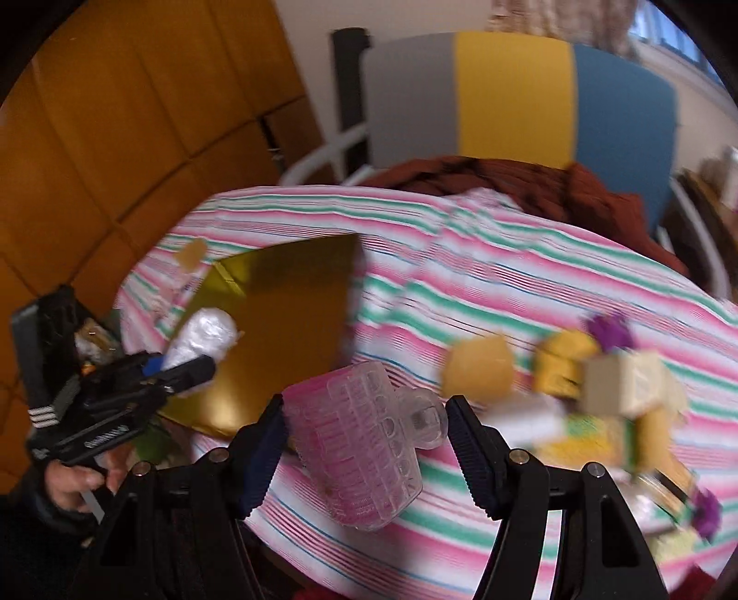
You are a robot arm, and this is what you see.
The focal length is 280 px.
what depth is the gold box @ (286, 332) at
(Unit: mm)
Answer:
363
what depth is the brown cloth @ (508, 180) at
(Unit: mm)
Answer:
645
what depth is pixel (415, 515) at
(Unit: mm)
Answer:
202
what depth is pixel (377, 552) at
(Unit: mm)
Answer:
189
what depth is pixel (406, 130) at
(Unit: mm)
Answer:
862
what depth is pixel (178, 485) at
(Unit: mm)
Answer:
60
